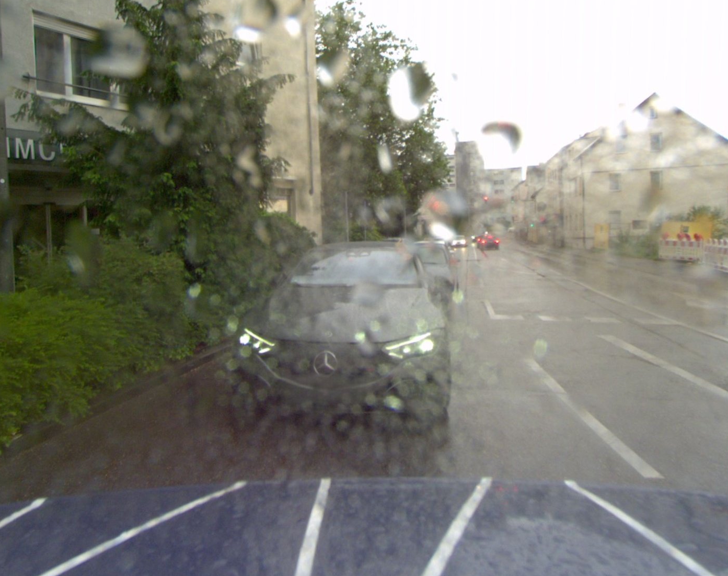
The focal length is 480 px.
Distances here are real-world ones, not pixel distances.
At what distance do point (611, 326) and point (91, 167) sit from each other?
9.18m

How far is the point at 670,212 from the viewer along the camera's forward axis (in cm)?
3725

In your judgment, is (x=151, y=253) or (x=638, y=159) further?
(x=638, y=159)

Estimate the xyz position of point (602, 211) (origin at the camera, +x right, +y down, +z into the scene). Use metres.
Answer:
(18.31, -6.14, 38.13)

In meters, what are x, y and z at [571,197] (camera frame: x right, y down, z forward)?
(18.71, -8.47, 44.59)

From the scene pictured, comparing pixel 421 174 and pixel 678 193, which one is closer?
pixel 421 174

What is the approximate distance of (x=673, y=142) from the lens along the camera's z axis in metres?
36.5

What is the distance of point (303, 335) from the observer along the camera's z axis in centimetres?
401

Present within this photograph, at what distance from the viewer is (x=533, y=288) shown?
50.6 ft

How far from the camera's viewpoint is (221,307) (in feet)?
22.7

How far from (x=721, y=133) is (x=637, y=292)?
12.7 meters

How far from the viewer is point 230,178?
694 centimetres

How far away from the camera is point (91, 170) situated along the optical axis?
661 cm

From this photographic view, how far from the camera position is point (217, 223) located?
279 inches

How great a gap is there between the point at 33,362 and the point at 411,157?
27.4 metres

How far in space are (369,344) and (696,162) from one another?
4175cm

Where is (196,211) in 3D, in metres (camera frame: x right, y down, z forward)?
(-2.35, -1.07, 6.39)

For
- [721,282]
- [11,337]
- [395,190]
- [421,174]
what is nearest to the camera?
[11,337]

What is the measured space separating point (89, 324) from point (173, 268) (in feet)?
4.27

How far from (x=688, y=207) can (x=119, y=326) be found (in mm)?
42063

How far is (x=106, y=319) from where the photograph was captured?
4.95 meters

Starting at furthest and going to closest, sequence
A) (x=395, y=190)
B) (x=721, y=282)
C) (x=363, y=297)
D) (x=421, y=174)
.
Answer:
(x=421, y=174)
(x=395, y=190)
(x=721, y=282)
(x=363, y=297)

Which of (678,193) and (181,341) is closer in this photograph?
(181,341)
